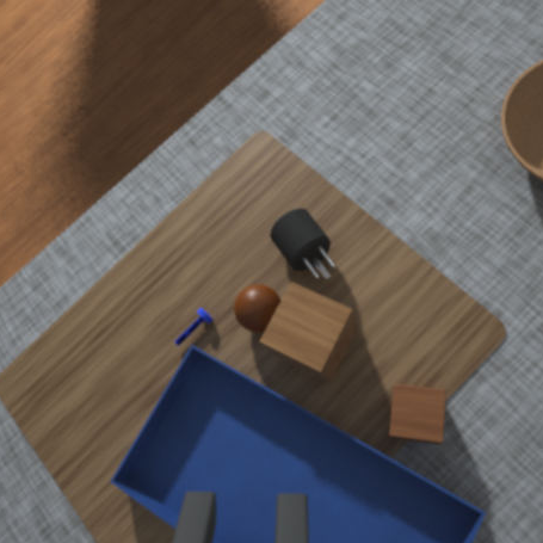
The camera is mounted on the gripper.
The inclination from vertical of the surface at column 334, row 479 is 90 degrees.
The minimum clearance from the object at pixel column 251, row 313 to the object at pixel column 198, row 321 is 0.8 inches.
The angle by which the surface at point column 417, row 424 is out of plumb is 90 degrees.
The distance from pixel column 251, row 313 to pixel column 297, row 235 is 2.3 inches.
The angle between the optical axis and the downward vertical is 24 degrees.
